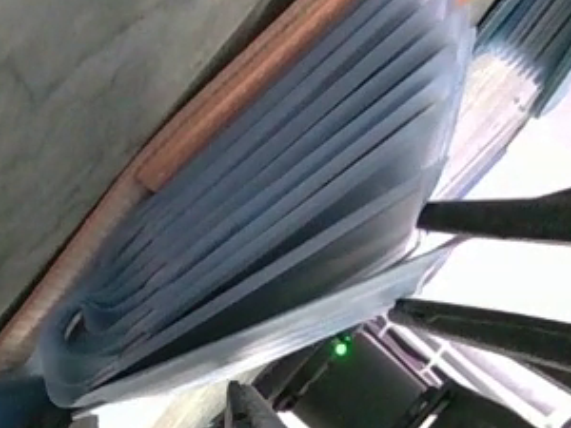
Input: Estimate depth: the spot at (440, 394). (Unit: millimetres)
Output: 464
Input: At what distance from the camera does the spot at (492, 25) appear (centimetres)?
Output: 23.1
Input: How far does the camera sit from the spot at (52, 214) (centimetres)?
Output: 9.5
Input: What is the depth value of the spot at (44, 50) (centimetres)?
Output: 7.3
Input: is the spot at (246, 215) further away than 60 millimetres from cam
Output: Yes
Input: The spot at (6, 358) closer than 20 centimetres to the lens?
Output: Yes
